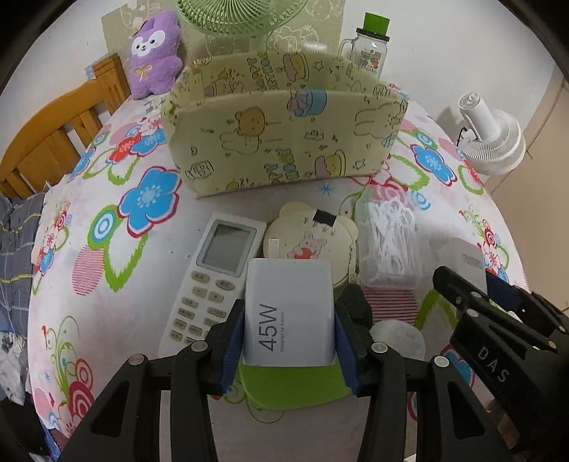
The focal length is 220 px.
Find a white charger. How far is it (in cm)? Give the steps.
Pixel: (289, 294)
Opposite edges: (245, 311), (333, 314)
Size in pixels = √((333 − 245)² + (314 − 311)²) = 88 px
True size ≈ 4.4 cm
Distance = focal length × true size / size in pixels = 220 × 4.4 / 88 = 11.0 cm
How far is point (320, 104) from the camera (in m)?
0.13
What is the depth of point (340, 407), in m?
0.12
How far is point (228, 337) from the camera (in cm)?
8.4
